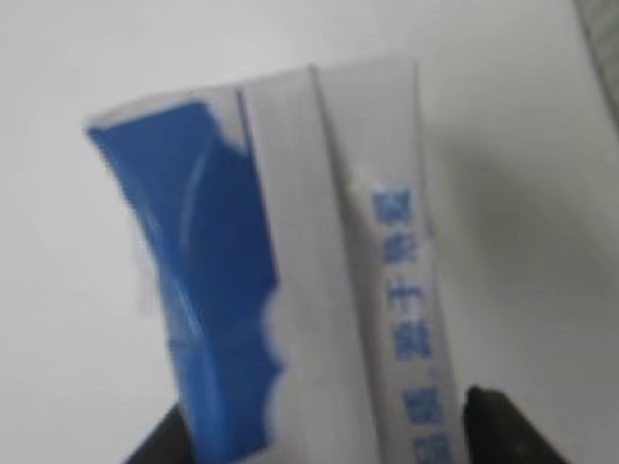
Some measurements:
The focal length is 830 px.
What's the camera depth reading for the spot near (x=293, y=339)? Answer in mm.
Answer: 94
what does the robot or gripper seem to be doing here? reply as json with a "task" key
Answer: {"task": "picking up or handling a packet"}
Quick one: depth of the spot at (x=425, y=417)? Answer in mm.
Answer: 95
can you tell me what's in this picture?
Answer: it's a blurry close-up of a blue and white packet with blue characters printed on it, over a pale surface, with dark gripper tips at the bottom edge.
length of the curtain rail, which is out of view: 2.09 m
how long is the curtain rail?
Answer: the curtain rail is 2.09 m long.
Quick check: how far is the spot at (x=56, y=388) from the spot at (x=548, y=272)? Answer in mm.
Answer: 152
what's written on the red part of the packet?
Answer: no part of it is red, it's blue and white
